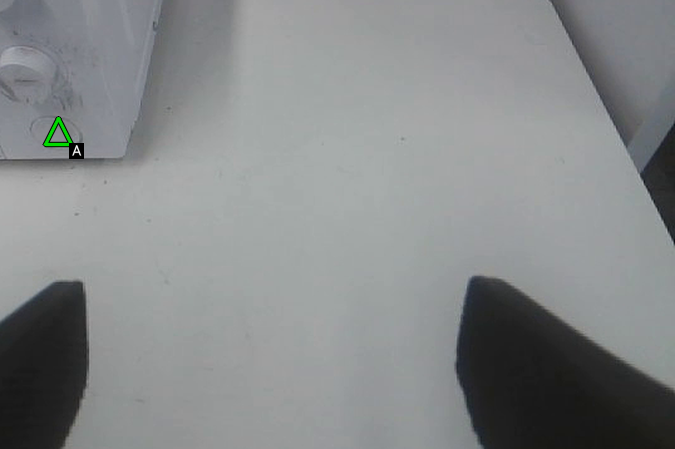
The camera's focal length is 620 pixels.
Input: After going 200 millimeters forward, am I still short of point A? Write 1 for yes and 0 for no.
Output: 1
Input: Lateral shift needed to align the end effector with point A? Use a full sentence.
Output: With respect to the gripper tips, the lateral displacement of point A is 151 millimeters left.
